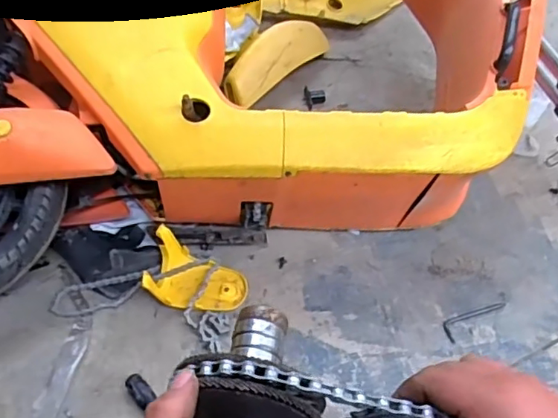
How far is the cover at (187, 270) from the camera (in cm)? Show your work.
Opposite edges: (156, 233), (248, 292)
Actual size ~ 18.0 cm
Apparent size = sqrt((248 - 156)**2 + (292 - 233)**2) = 109 px
Focal length ~ 560 px
Depth = focal length * actual size / apparent size = 560 * 18.0 / 109 = 92.5 cm
